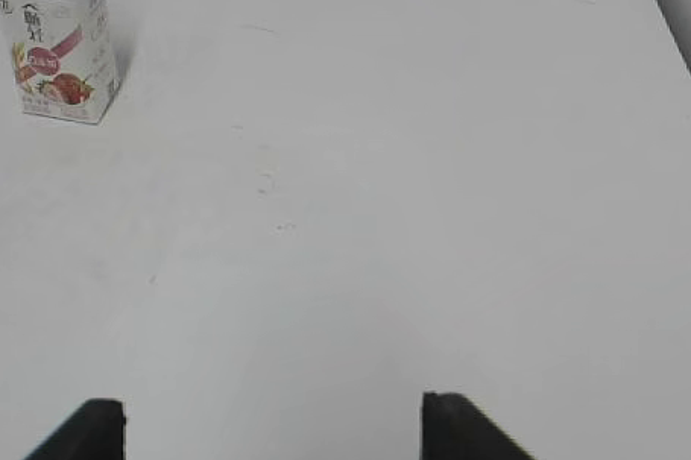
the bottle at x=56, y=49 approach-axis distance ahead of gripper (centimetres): 37.8
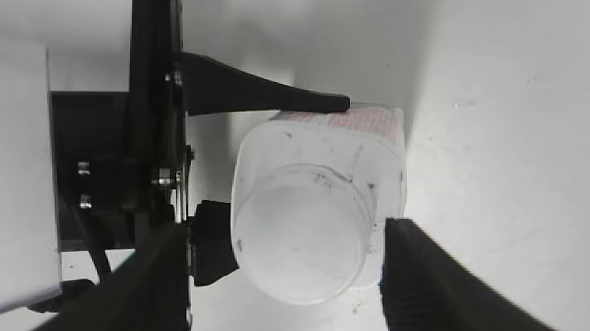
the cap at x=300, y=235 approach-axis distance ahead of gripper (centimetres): 1.9
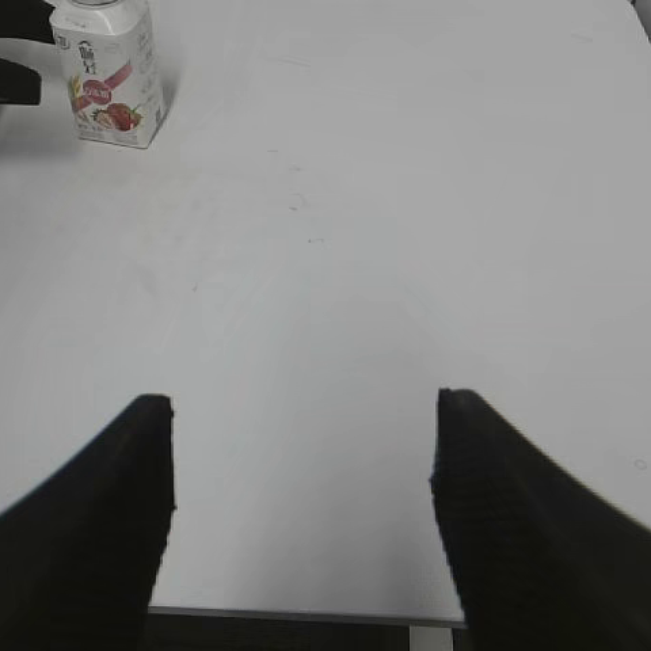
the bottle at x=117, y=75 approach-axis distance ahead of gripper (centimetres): 37.3
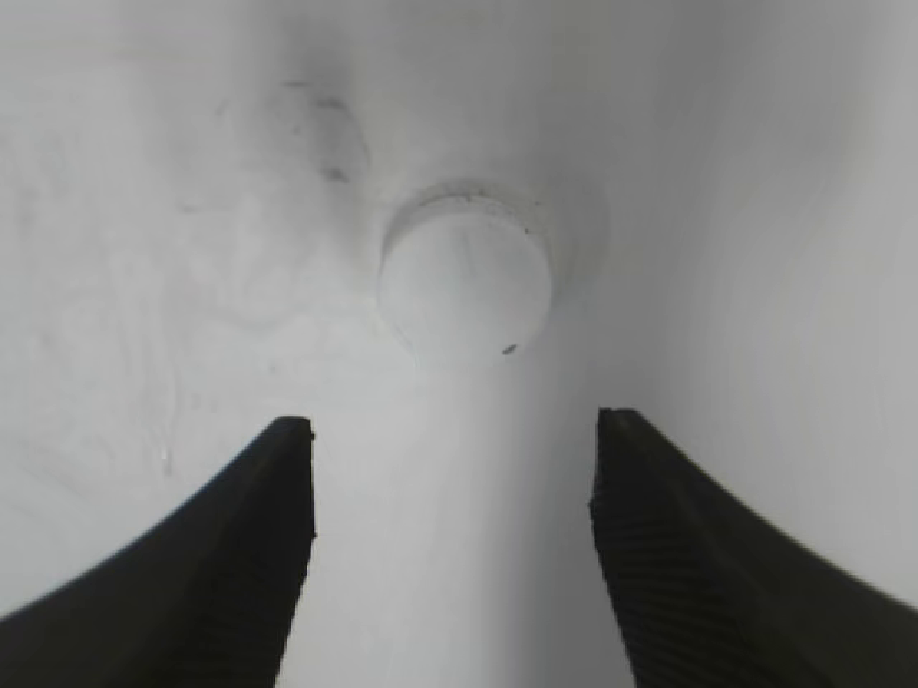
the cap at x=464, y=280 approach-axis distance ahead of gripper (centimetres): 4.9
